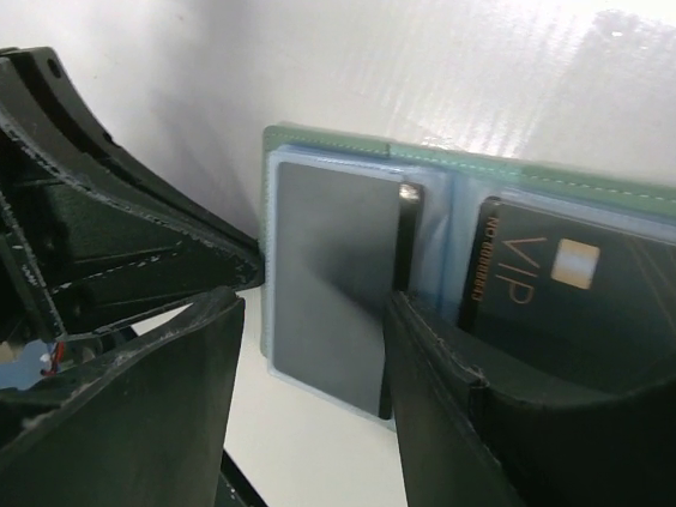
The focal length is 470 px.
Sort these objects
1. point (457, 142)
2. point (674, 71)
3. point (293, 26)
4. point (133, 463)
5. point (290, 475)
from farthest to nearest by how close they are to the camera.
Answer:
point (290, 475)
point (293, 26)
point (457, 142)
point (674, 71)
point (133, 463)

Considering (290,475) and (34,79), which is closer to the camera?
(34,79)

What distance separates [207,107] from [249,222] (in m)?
0.054

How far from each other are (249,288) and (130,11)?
0.152 meters

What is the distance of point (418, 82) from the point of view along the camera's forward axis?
0.450 ft

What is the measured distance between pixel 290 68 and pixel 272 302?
8.6 cm

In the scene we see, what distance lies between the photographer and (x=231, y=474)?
269 mm

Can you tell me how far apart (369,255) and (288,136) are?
2.44 inches

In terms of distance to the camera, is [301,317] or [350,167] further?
[301,317]

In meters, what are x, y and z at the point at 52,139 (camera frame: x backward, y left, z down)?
(-0.145, 0.092, -0.037)

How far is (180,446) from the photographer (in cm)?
8.4

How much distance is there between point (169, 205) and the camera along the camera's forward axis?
0.575 ft

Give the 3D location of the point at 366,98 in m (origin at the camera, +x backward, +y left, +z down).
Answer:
(-0.150, -0.009, -0.050)

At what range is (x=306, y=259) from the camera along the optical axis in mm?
160

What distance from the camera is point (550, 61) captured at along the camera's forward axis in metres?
0.114

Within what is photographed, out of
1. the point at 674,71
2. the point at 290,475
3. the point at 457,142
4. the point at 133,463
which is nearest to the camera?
the point at 133,463

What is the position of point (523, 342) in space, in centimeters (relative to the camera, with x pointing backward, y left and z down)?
(-12.1, -4.8, 2.3)

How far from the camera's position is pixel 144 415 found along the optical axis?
0.067 m

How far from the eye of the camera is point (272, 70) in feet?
0.565

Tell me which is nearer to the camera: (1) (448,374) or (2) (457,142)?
(1) (448,374)

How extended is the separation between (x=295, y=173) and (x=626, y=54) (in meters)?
0.094

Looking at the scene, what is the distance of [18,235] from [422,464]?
0.456 feet

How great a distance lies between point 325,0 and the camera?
0.150 m
